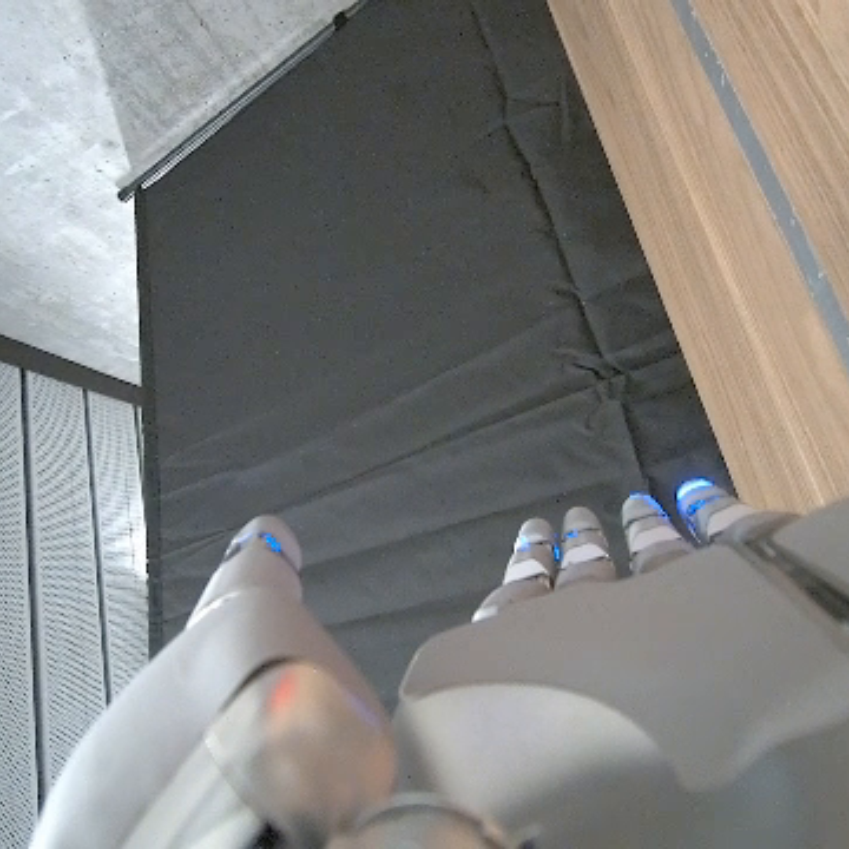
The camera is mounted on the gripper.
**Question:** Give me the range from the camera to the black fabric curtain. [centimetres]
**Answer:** 78.1

